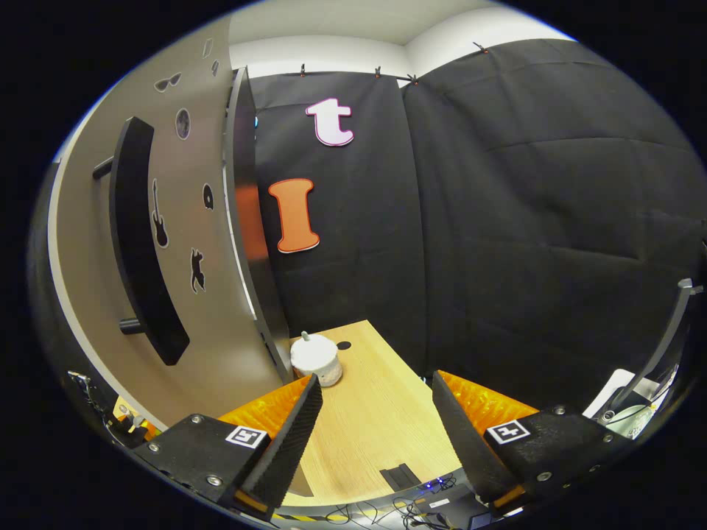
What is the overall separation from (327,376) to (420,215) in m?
0.897

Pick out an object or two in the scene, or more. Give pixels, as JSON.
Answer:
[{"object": "cabinet door", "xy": [194, 294]}, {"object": "long dark handle", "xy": [143, 244]}]

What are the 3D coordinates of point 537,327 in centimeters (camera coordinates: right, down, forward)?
(58.5, 22.8, 55.5)

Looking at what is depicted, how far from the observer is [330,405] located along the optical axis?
52.3 cm

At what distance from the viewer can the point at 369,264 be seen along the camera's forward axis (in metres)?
1.044

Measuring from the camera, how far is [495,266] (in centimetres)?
72.1

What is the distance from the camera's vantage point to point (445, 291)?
993mm

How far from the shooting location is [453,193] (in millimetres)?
868

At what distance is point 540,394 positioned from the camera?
50.0cm

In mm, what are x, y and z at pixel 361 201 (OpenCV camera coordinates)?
(34, -313, 985)

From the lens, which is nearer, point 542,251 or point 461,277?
point 542,251

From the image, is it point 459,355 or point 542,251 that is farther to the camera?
point 459,355

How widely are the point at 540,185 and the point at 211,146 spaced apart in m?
0.818

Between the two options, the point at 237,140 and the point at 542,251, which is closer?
the point at 237,140

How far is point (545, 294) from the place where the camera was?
1.740 feet

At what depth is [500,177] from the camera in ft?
2.070

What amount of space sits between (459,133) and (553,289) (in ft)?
2.468

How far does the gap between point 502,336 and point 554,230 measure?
47.2 cm
